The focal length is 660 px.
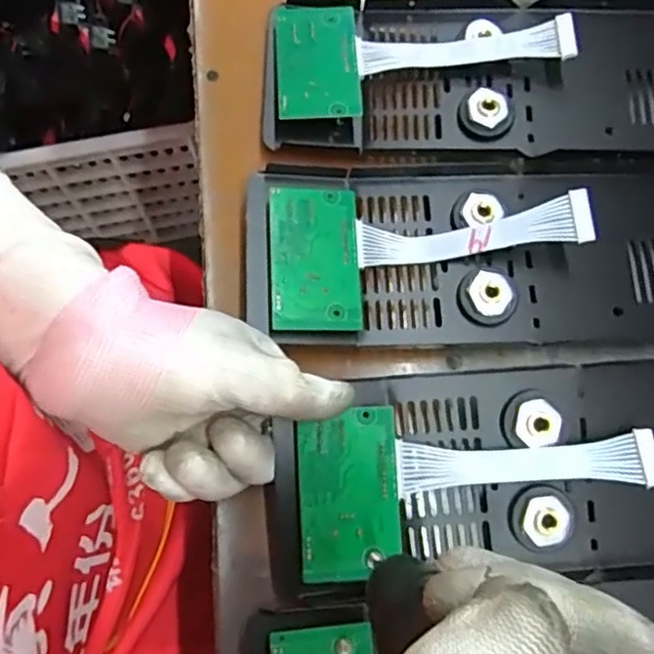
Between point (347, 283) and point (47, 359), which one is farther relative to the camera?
point (347, 283)

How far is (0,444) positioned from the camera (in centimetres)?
24.0

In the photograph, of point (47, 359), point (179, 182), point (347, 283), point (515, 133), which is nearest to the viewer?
point (47, 359)

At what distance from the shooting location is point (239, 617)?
1.019 feet

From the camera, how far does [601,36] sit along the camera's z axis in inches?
15.23

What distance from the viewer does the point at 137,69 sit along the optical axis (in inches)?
31.62

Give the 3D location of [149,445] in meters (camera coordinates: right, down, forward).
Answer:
(-0.077, 0.052, 0.290)

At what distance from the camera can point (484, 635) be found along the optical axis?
0.123 metres

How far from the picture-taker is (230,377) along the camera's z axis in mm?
260

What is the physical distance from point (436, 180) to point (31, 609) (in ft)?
0.926

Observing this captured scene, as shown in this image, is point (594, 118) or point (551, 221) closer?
point (551, 221)

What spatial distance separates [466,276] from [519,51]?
0.438 feet

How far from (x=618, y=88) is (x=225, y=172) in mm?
229

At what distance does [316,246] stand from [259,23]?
15.9 centimetres

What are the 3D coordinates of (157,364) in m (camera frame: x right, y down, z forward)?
(-0.065, 0.014, 0.254)

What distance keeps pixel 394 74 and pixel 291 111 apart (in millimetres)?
66

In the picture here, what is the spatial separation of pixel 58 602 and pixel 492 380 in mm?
230

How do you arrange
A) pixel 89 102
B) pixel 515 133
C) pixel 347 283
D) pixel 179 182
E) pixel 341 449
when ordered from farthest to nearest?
1. pixel 179 182
2. pixel 89 102
3. pixel 515 133
4. pixel 347 283
5. pixel 341 449

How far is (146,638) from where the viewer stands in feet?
1.460

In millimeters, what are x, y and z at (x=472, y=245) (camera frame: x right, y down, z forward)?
(75, -42, 339)

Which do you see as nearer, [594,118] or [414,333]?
[414,333]

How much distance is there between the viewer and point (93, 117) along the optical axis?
0.852 meters

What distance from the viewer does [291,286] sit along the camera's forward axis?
1.059 ft
